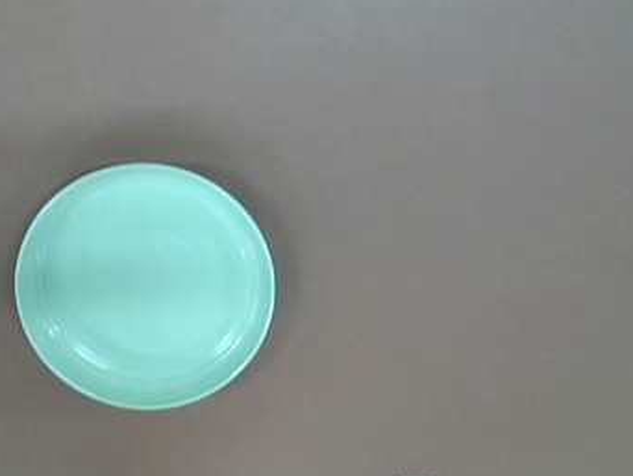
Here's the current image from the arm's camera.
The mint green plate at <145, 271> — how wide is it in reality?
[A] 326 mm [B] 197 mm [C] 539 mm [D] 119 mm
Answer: B
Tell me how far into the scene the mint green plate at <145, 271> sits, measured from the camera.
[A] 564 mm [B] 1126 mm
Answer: A
